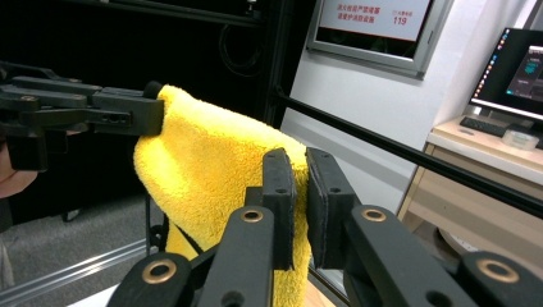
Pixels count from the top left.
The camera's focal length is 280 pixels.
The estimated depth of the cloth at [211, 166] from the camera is 15 cm.
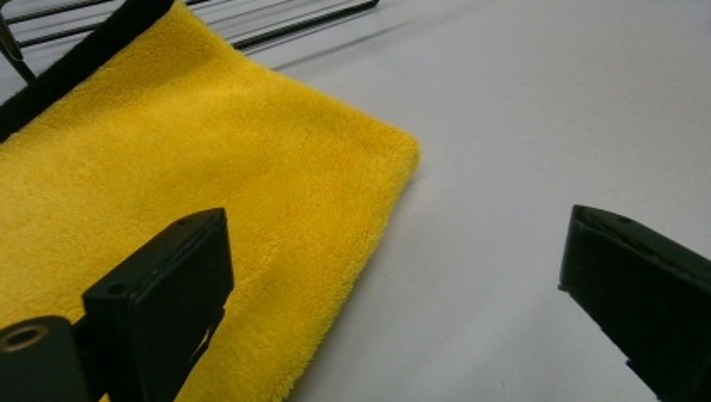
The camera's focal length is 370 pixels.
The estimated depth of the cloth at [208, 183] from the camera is 16 cm.
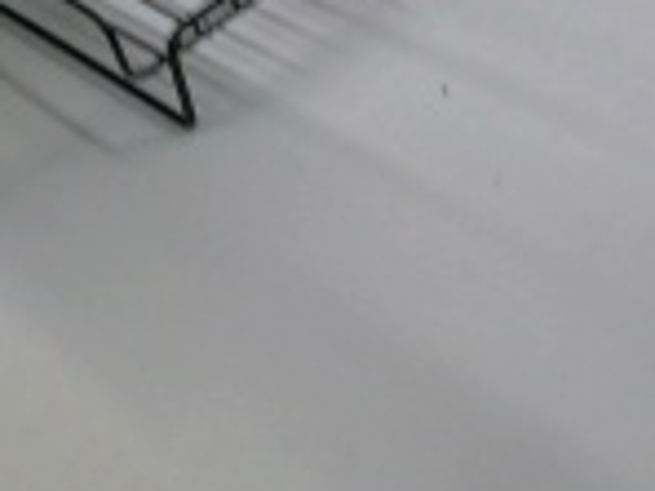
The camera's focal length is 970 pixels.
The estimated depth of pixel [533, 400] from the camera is 27 cm.
